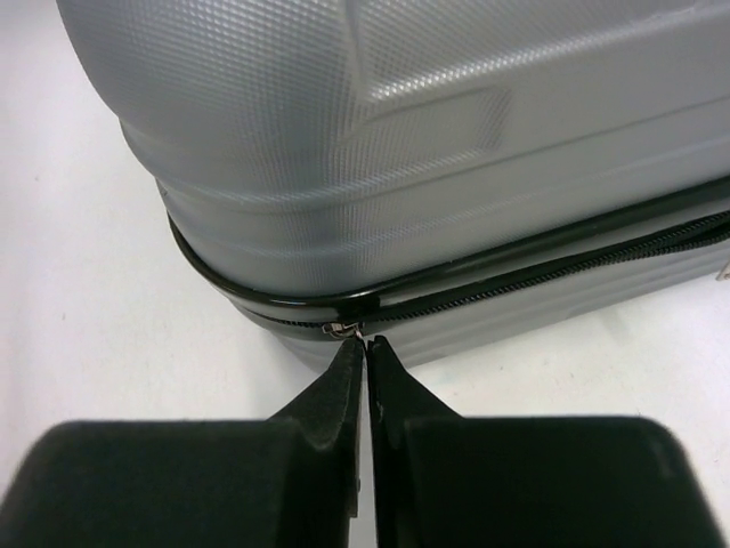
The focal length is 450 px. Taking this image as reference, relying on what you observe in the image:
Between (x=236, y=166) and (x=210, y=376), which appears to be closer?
(x=236, y=166)

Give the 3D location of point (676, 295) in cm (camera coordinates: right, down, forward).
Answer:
(18.7, 1.0, 26.0)

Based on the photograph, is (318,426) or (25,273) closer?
(318,426)

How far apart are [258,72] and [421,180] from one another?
39 mm

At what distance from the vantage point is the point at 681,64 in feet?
0.282

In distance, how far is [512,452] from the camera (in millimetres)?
32

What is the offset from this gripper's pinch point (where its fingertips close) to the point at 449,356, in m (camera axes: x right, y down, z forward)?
(0.050, 0.021, 0.101)

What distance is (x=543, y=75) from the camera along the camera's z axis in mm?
77

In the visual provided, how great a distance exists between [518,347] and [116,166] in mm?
310

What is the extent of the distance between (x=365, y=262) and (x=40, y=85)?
1.387ft

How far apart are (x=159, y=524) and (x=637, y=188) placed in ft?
0.439

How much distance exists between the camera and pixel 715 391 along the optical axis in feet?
0.761

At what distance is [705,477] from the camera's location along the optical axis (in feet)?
0.703

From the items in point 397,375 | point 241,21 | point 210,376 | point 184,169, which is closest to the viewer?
point 241,21

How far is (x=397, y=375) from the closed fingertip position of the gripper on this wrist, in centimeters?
4.3

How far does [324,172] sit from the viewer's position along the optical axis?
8.2 centimetres

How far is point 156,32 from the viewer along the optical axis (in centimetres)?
6.3

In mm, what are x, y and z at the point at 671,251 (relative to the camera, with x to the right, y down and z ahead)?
(103, -9, 146)

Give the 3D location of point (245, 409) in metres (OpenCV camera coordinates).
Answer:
(-0.065, 0.071, 0.242)

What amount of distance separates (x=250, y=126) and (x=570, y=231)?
9.4 centimetres

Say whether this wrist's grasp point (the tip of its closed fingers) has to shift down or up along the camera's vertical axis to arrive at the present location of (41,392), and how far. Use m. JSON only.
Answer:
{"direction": "down", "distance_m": 0.042}

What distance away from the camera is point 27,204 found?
1.048 feet

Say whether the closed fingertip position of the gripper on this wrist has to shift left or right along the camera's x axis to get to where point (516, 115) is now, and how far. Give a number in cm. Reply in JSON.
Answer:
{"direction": "right", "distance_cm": 3.1}

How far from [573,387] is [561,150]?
182mm

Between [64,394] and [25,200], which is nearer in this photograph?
[64,394]

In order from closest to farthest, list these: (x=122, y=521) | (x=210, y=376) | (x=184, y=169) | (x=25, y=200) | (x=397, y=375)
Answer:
(x=122, y=521) < (x=184, y=169) < (x=397, y=375) < (x=210, y=376) < (x=25, y=200)

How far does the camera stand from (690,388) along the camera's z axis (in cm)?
23.4
